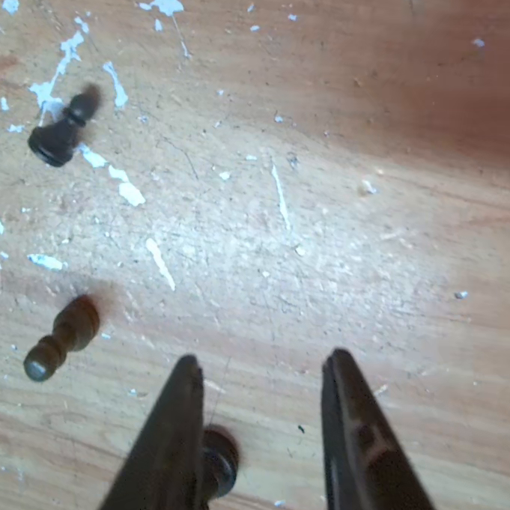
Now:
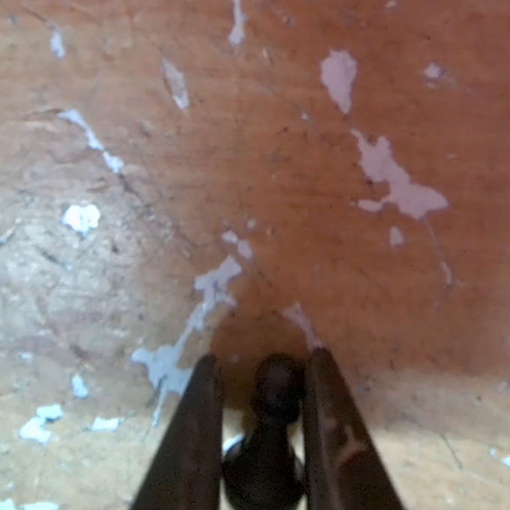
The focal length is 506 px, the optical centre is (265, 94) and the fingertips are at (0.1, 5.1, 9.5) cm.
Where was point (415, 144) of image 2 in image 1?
out of view
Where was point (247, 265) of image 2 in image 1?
[86, 37]
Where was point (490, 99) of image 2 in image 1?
out of view
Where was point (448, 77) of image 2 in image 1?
out of view
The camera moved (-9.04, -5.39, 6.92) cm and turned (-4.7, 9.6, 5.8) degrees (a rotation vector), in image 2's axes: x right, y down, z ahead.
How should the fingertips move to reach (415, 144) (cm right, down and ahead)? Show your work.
Same point in image 1: out of view, so can't triangulate
Depth by eye ≈ 8.7 cm
Right of the camera = (x − centre x) × depth / focal length = (415 − 265) × 8.7 / 506 = 2.6 cm
Down from the camera = (y − centre y) × depth / focal length = (144 − 94) × 8.7 / 506 = 0.9 cm
From the fingertips = (right, down, depth) − fingertips = (2.6, 0.9, 8.7) − (0.1, 5.1, 9.5) = (2.5, -4.2, -0.8) cm
If I closed now, would that point be between the fingertips? no
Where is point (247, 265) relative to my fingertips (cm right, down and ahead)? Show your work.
Same point in image 1: (86, 37)
Lens distortion: small
With the camera's turn undone = (86, 37) rotated by (4.7, -9.6, -5.8) degrees = (-27, 13)
Disparity in x = -27 − 247 = -274 px
Pixels from centre = -27 − 265 = -292 px
Depth = (focal length × move right − pixels from centre × move ahead) / disparity = (506 × (-9.04) − (-292) × 6.92) / (-274) = (-4574.24 − (-2020.64)) / (-274) = -2553.6 / (-274) = 9.3 cm
Right of the camera ≈ -0.3 cm
Down from the camera ≈ 2.9 cm
From the fingertips = (right, down, depth) − fingertips = (-0.3, 2.9, 9.3) − (0.1, 5.1, 9.5) = (-0.4, -2.2, -0.2) cm
If I closed now, would that point be between the fingertips? no
